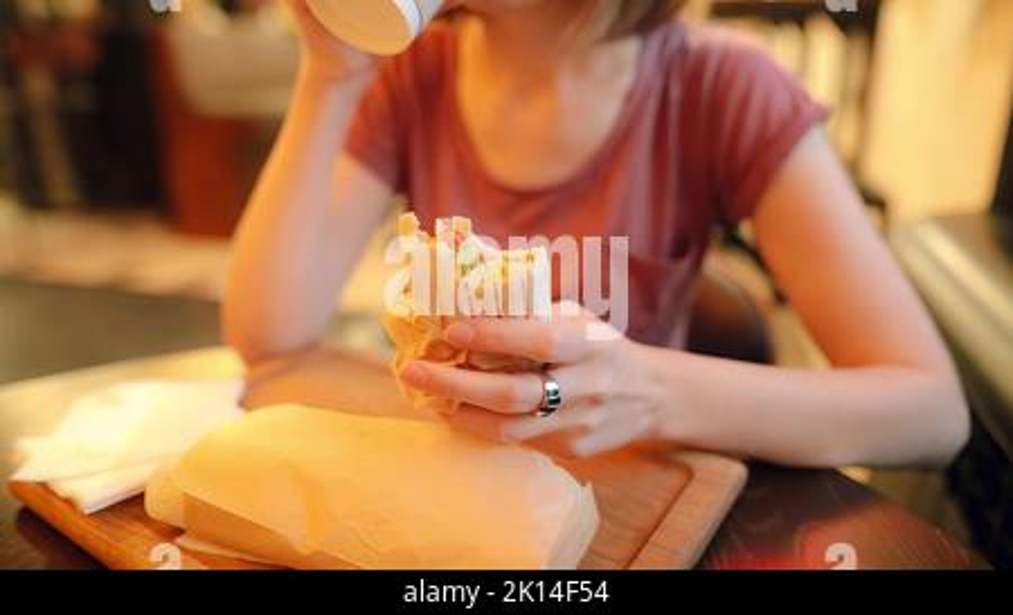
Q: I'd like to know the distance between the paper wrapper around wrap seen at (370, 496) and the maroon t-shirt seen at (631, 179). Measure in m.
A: Somewhere around 0.353 m.
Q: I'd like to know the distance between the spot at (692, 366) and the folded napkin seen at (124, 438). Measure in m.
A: Somewhere around 0.338 m.
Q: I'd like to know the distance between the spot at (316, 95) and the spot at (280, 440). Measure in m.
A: Somewhere around 0.265 m.
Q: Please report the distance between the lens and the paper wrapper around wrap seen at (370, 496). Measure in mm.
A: The paper wrapper around wrap seen at (370, 496) sits about 580 mm away.
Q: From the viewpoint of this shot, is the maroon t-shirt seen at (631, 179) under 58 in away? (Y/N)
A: Y.
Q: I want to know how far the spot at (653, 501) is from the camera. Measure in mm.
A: It's about 639 mm away.
